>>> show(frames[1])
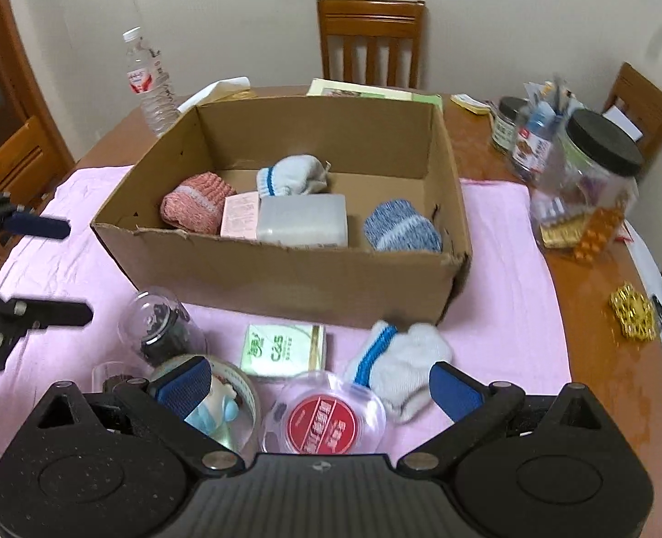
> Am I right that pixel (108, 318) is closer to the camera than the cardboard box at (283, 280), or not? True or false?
False.
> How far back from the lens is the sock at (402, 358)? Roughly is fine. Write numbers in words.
Nine inches.
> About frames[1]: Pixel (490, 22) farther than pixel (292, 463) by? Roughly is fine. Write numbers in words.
Thirty-three inches.
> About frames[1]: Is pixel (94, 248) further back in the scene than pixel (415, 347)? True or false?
True.
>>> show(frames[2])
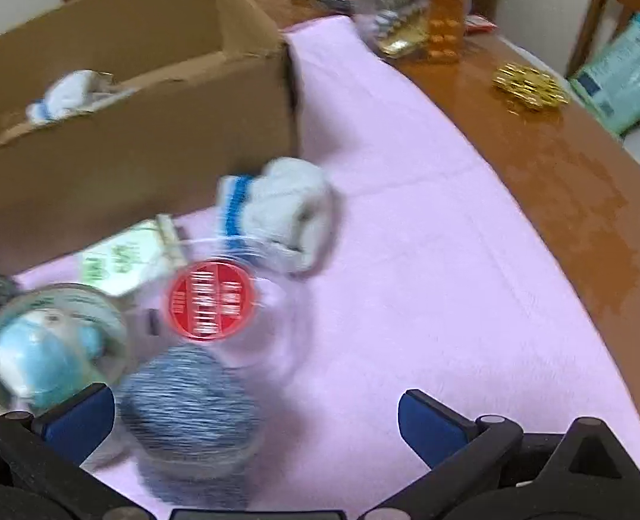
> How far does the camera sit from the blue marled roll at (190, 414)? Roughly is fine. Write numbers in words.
Six inches.
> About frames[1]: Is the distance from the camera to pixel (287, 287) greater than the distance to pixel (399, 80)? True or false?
False.
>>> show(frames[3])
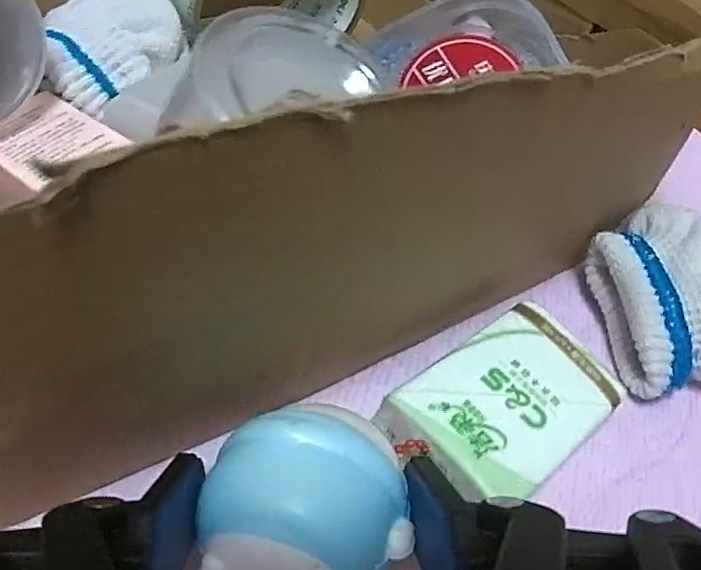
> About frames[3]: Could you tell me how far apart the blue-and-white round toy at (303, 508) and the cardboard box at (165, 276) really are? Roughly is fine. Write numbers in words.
Two inches.
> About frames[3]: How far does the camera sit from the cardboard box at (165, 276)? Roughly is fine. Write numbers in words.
Four inches.
